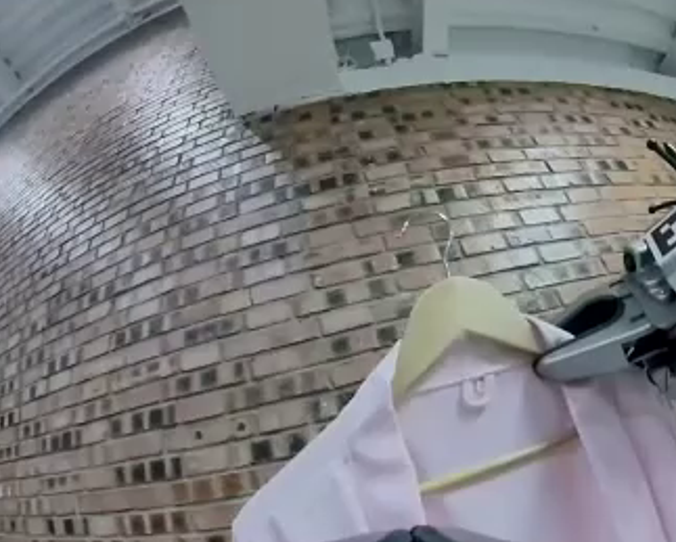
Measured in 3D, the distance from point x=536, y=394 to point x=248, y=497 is 67.7 centimeters.
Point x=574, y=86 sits 116.7 centimeters from the camera.
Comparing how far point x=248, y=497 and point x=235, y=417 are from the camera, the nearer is point x=248, y=497.
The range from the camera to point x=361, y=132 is 113.5 centimeters.
